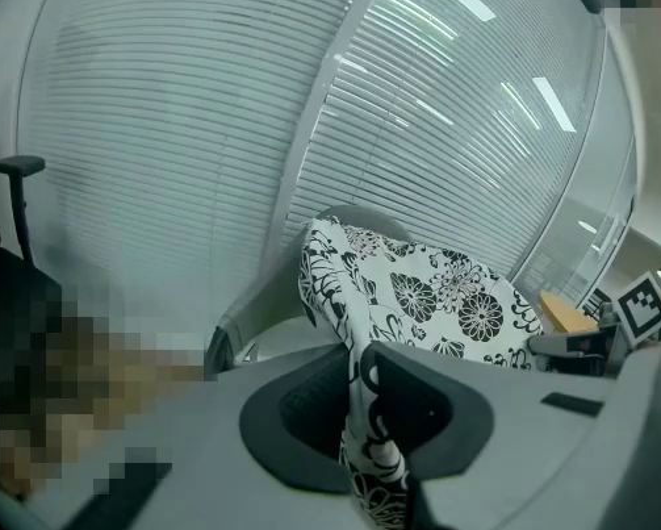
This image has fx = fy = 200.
Tell me which of the point at (258, 92) and the point at (212, 150) is more distant from the lens.
The point at (212, 150).

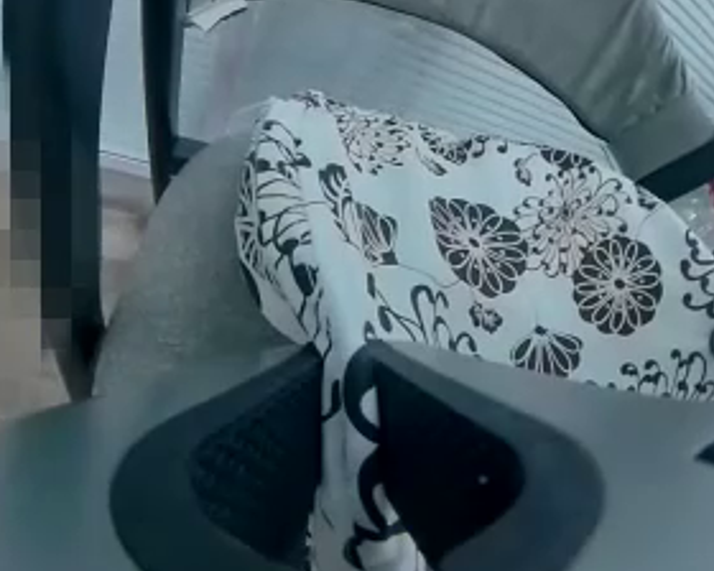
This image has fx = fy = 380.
Tell me which of the point at (202, 85) and the point at (631, 340) is more distant from the lens.
The point at (202, 85).

